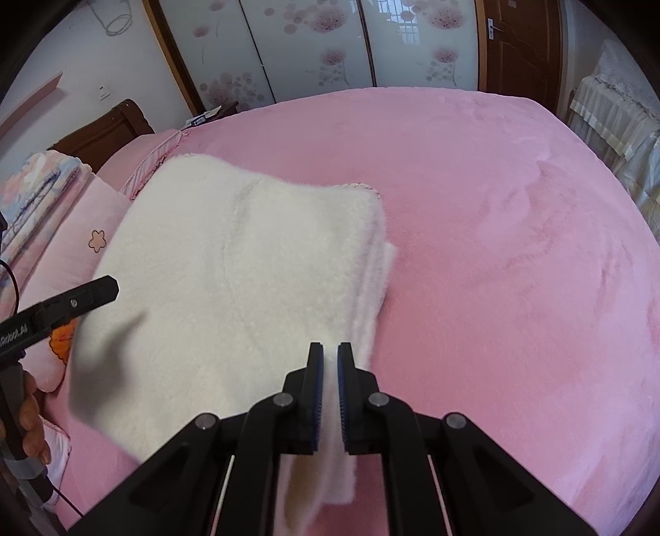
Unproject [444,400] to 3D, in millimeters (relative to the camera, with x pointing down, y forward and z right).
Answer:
(109, 199, 106)

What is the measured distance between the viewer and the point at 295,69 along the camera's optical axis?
1.149 metres

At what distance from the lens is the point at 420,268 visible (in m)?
0.285

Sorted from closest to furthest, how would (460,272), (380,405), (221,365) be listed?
(380,405) → (221,365) → (460,272)

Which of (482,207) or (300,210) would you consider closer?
(300,210)

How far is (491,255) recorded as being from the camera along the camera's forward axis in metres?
0.273

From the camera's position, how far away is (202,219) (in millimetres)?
226

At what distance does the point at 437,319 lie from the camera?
0.806 feet

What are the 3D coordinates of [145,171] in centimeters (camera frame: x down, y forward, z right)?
(-43.6, 72.3, -72.3)

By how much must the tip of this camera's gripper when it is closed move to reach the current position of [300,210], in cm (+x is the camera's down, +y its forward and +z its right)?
(-9.8, 8.2, -2.7)

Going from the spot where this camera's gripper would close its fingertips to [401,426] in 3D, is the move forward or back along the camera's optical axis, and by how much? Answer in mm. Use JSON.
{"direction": "back", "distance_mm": 65}

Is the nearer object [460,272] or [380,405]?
[380,405]

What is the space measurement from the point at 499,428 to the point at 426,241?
23.6cm

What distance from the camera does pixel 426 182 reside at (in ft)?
1.221

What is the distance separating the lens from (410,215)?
1.104 feet

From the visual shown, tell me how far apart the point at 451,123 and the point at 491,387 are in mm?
606

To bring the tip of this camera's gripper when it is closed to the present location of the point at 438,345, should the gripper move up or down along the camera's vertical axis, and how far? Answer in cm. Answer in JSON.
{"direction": "down", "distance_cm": 2.6}

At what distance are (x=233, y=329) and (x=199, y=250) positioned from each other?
0.302ft

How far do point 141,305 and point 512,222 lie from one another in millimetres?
466

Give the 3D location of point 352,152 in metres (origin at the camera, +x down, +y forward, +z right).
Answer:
(-0.265, 0.467, 0.047)

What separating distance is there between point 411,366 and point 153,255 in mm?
278

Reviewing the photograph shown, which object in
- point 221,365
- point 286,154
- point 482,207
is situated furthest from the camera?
point 286,154

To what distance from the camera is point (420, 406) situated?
0.657ft

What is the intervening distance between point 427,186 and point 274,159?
0.350m

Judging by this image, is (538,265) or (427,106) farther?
(427,106)

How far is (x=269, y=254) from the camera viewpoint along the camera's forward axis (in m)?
0.189

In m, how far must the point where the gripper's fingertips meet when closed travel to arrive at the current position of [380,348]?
0.127
